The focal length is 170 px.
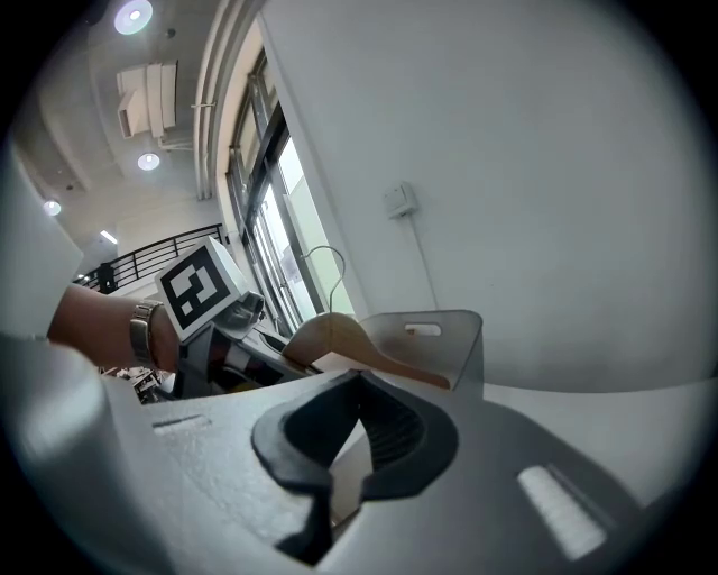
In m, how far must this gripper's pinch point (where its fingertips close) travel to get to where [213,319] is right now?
0.109

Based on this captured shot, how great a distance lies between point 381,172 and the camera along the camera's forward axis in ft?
1.519

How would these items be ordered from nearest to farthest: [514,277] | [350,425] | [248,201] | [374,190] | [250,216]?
[350,425] → [514,277] → [374,190] → [248,201] → [250,216]

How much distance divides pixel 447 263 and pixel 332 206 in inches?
19.53

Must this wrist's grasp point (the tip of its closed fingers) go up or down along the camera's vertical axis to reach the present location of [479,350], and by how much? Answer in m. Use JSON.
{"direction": "down", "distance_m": 0.031}

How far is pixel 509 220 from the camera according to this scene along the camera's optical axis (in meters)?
0.288

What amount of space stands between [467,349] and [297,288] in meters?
1.978

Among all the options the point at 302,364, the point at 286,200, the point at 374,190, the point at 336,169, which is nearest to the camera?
the point at 302,364

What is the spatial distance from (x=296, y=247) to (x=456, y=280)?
5.057 ft

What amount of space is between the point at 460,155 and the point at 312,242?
1.360m

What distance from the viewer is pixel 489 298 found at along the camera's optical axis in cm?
37.6

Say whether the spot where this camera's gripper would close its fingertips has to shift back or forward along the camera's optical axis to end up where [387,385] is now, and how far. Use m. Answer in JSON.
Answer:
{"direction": "back", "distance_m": 0.024}

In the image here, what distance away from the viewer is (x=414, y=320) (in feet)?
1.074

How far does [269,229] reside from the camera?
83.06 inches

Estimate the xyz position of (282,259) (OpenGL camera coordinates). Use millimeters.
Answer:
(-999, 360, -2094)

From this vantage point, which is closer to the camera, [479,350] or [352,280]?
[479,350]

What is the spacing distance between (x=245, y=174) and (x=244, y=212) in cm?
88.5

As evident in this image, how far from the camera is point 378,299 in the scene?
0.658 metres

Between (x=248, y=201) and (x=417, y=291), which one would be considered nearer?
(x=417, y=291)

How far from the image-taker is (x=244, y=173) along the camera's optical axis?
2.533m

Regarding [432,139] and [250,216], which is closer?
[432,139]

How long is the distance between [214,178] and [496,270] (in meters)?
5.750

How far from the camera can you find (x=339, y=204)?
63.4 cm

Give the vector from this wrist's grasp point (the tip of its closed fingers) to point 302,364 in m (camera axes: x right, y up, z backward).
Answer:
(-0.053, -0.030, -0.062)

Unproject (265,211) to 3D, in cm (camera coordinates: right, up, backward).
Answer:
(-129.1, 105.1, -206.3)

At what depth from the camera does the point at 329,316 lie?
172mm

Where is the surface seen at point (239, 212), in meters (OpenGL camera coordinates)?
(-2.559, 1.608, -3.036)
